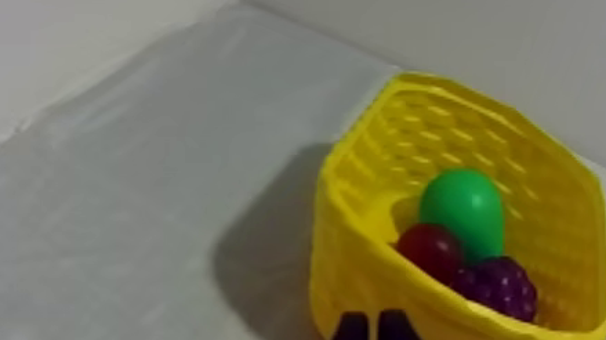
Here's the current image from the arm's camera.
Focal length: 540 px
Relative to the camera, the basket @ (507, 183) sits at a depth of 41.3 centimetres.
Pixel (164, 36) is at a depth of 59.9 centimetres.
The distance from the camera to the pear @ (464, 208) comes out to 38.0 centimetres.
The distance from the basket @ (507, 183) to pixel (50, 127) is 38.8 centimetres.
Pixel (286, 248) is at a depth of 36.5 centimetres.
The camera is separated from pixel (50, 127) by 42.5 centimetres.
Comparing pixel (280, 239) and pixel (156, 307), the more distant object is pixel (280, 239).
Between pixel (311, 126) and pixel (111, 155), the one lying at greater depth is pixel (311, 126).
